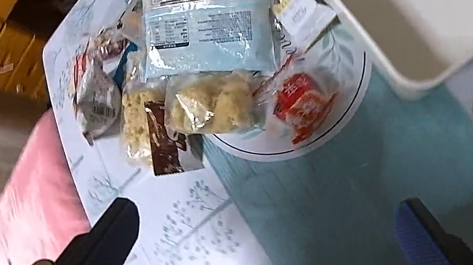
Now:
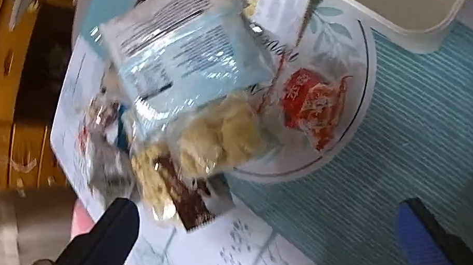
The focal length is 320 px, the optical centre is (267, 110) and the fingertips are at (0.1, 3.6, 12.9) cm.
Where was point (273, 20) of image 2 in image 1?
[295, 24]
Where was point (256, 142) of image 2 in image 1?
[244, 119]
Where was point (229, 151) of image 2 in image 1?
[217, 119]
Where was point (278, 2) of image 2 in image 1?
[305, 11]
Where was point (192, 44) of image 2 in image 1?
[219, 17]
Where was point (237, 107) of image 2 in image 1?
[237, 84]
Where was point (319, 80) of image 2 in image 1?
[315, 87]
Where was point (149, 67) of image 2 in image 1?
[173, 22]
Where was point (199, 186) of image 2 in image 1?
[178, 139]
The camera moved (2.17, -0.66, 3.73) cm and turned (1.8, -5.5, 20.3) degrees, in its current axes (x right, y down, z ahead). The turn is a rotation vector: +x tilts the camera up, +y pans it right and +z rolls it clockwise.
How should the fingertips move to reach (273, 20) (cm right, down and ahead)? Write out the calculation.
Same point in image 1: (295, 24)
Lens distortion: small
Without the rotation = (295, 24) rotated by (-1.8, 5.5, -20.3) degrees = (295, 24)
Parallax in x = 295 - 273 = 22 px
Pixels from centre = 295 - 267 = 28 px
Depth = (focal length * move right - pixels from centre * move ahead) / parallax = (320 * 2.17 - 28 * 3.73) / 22 = (694.4 - 104.44) / 22 = 589.96 / 22 = 26.8 cm
Right of the camera: about 0.5 cm
Down from the camera: about -7.7 cm
From the fingertips = (right, down, depth) - fingertips = (0.5, -7.7, 26.8) - (0.1, 3.6, 12.9) = (0.4, -11.3, 13.9) cm
If I closed now, would that point be between the fingertips? no
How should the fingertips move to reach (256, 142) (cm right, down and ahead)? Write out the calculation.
Same point in image 1: (244, 119)
Lens distortion: small
Without the rotation = (244, 119) rotated by (-1.8, 5.5, -20.3) degrees = (280, 131)
Parallax in x = 280 - 256 = 24 px
Pixels from centre = 280 - 267 = 13 px
Depth = (focal length * move right - pixels from centre * move ahead) / parallax = (320 * 2.17 - 13 * 3.73) / 24 = (694.4 - 48.49) / 24 = 645.91 / 24 = 26.9 cm
Right of the camera = (x - centre x) * depth / focal length = (256 - 267) * 26.9 / 320 = -0.9 cm
Down from the camera = (y - centre y) * depth / focal length = (142 - 110) * 26.9 / 320 = 2.7 cm
From the fingertips = (right, down, depth) - fingertips = (-0.9, 2.7, 26.9) - (0.1, 3.6, 12.9) = (-1.0, -0.9, 14.0) cm
If I closed now, would that point be between the fingertips? no
